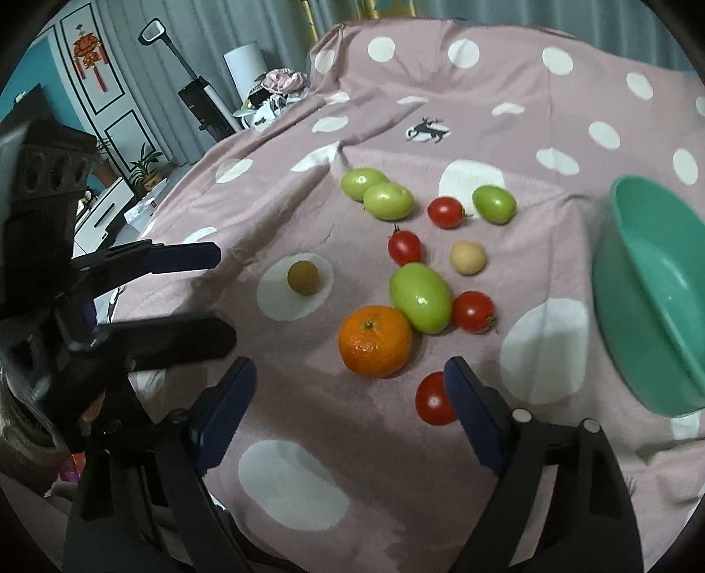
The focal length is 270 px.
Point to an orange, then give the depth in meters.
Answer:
(375, 342), 0.142 meters

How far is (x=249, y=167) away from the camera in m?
0.393

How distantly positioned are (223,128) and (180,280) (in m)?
1.333

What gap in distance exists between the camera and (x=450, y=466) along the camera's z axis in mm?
114

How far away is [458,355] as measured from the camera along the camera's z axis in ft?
0.522

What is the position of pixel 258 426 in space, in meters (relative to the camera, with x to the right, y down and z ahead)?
(-0.063, 0.091, 0.153)

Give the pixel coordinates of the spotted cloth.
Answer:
(507, 110)

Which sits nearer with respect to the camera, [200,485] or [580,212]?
[200,485]

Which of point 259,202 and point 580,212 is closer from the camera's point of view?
point 580,212

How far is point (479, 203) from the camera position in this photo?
21.8 centimetres

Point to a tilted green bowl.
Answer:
(652,300)

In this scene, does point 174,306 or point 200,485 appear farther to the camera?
point 174,306

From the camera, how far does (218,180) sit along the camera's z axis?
390 mm

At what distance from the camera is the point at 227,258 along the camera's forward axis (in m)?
0.224

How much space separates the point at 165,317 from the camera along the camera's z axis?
74mm

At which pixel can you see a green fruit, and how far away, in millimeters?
(421, 298), 159 millimeters

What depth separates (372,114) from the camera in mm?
420

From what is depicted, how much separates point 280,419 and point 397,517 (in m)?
0.095

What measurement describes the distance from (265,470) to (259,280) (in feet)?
0.522

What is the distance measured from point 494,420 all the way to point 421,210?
220 mm

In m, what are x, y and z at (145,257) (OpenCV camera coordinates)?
(-0.129, -0.019, 0.129)
